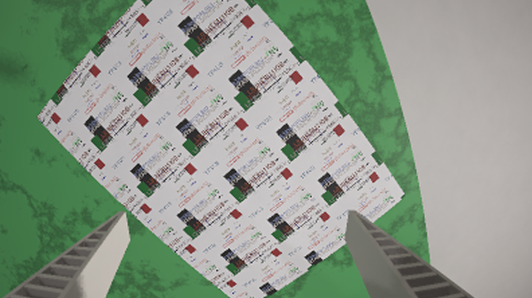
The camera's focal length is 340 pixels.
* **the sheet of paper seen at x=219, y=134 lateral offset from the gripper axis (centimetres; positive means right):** -1.4
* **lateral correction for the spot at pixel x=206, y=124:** left
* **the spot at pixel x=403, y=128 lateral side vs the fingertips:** right
